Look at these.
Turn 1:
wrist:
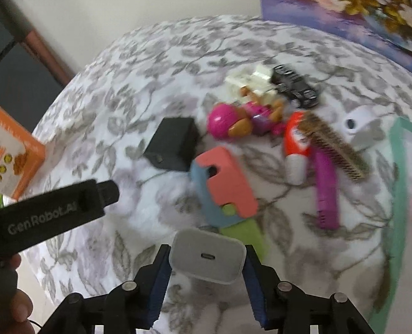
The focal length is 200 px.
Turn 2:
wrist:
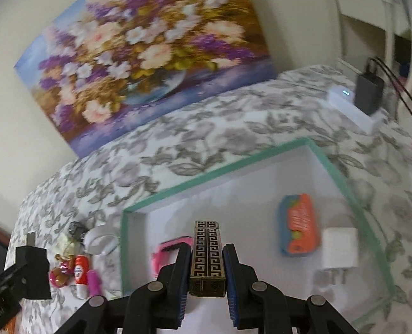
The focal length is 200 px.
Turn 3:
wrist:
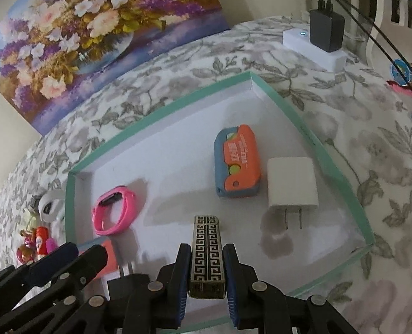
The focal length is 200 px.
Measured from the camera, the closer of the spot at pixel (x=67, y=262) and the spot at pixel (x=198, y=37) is the spot at pixel (x=67, y=262).
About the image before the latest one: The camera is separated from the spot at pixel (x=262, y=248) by 200 mm.
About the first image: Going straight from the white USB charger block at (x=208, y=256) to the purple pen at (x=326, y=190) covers 116 mm.
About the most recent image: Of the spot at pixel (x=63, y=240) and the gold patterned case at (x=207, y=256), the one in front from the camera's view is the gold patterned case at (x=207, y=256).
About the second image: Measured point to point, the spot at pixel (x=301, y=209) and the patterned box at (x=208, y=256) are 140 mm apart.
